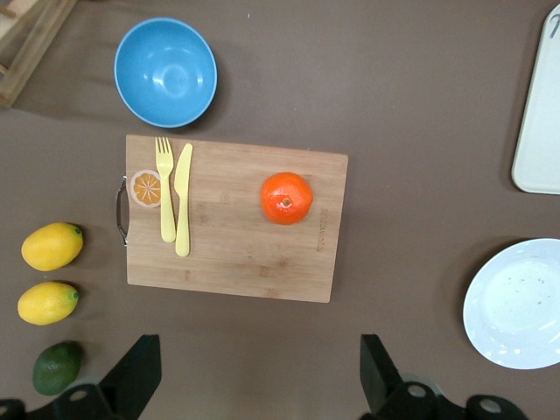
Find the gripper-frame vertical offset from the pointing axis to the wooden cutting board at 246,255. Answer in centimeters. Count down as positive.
3.7
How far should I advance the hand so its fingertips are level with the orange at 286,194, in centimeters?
30.2
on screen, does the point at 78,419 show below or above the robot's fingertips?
below
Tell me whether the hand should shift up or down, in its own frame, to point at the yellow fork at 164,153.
up
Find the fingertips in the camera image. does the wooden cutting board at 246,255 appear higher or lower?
higher
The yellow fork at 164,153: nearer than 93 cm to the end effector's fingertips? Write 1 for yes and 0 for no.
1
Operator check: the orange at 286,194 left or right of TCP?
right
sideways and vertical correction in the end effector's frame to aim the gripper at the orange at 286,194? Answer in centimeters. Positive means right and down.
(1.5, -6.2)
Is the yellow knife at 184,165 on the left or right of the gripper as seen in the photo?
left
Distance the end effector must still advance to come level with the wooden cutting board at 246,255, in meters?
0.370
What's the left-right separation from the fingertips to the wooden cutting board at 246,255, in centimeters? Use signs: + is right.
-4.8
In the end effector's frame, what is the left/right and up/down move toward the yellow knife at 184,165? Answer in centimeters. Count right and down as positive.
(-13.8, -10.3)
